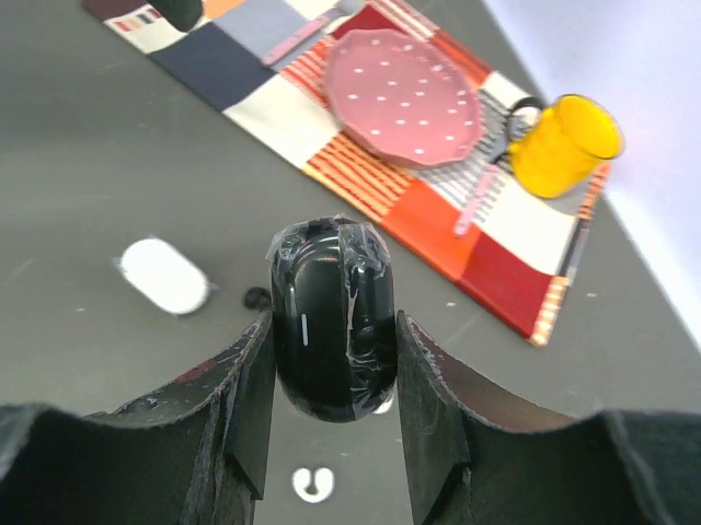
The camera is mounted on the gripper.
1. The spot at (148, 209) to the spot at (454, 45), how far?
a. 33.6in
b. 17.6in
b
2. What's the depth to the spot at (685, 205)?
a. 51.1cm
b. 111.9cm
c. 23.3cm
a
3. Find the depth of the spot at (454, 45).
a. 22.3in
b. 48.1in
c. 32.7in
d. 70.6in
a
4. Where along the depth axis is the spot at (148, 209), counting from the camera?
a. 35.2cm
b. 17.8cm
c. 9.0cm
a
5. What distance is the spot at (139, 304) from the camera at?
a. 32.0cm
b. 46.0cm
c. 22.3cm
a
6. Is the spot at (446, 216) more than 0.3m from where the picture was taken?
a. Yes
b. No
a
